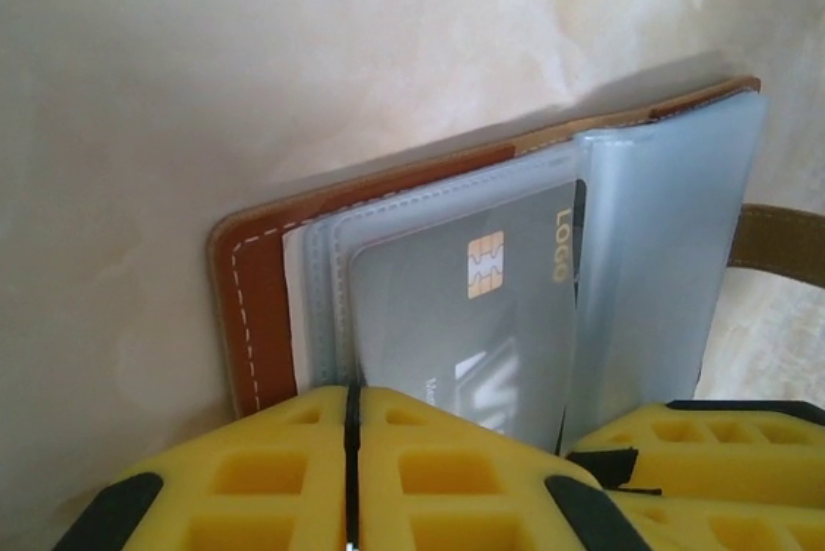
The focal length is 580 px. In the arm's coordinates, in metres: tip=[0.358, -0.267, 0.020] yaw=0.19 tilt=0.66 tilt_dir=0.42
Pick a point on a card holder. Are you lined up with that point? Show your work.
Card holder: pixel (246, 317)
Where the gripper would land if lowered straight down: (328, 394)
Error right in the image ≈ -0.016 m
Error up in the image ≈ 0.021 m
Image right, in the arm's axes = (cos(yaw), sin(yaw)) = (cos(0.19), sin(0.19)) = (0.982, 0.189)
Image up, in the arm's axes = (-sin(yaw), cos(yaw)) = (-0.189, 0.982)
Move = error right × image right + error up × image up = -0.016 × (0.982, 0.189) + 0.021 × (-0.189, 0.982) = (-0.020, 0.018) m
New position = tip + move = (0.358, -0.267) + (-0.020, 0.018) = (0.338, -0.249) m
Length of the move = √((-0.020)² + 0.018²) = 0.027 m
Lined up (within 0.02 m)? 0.027 ≥ 0.02, so no
